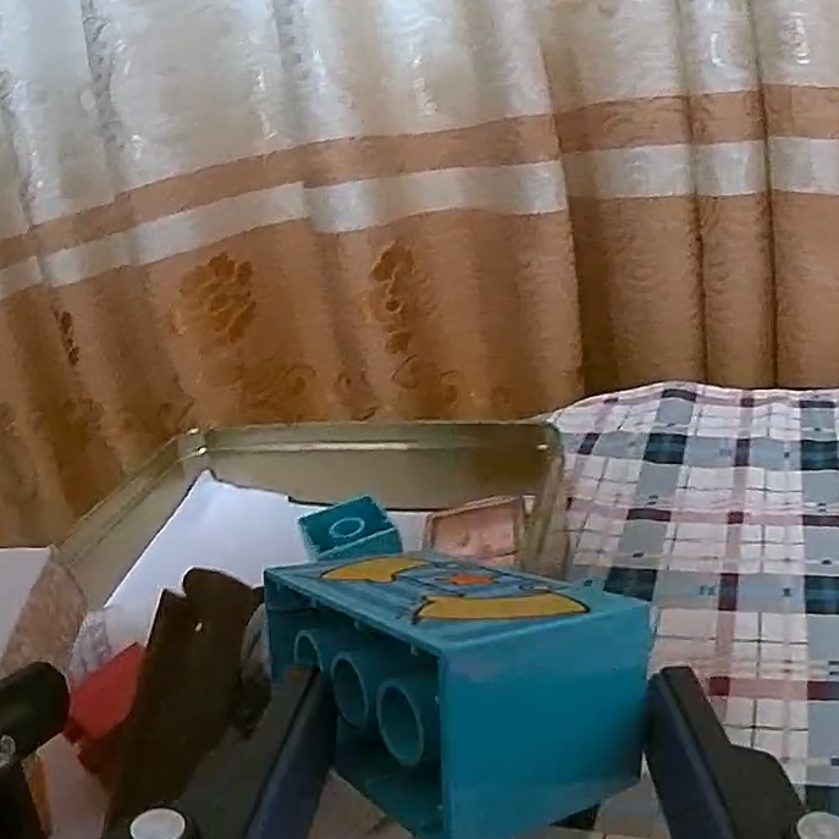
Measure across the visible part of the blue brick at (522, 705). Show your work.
Real span ≈ 4.9 cm
Edge pixels: (336, 705), (644, 705)
Apparent span = 644 - 336 = 308 px
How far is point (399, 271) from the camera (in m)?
0.53
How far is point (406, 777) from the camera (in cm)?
10.6
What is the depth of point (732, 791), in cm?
8.4
